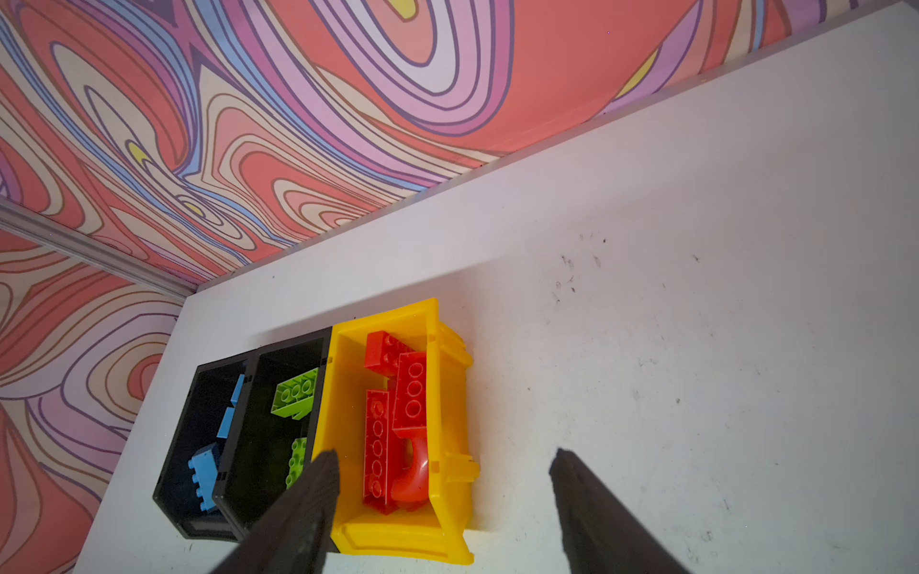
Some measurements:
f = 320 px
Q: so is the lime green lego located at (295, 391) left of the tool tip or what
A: yes
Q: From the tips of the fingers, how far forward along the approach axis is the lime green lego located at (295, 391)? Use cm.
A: 21.2 cm
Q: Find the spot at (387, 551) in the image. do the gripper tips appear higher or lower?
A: higher
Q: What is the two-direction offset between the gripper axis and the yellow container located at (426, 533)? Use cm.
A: 0.9 cm to the left, then 17.0 cm down
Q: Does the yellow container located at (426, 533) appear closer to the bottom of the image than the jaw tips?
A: yes
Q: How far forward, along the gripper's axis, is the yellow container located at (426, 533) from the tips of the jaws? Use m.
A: 0.073 m
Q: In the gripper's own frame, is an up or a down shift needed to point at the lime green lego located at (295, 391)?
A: down
